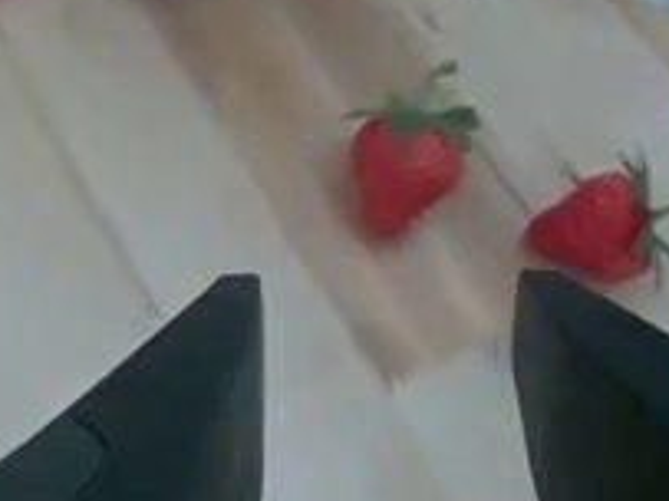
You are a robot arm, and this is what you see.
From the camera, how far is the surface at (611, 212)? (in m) 0.311 metres
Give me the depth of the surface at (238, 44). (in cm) 33.0 centimetres
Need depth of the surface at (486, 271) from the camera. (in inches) 12.5 inches
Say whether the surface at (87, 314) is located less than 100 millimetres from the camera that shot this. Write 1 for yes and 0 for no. 0
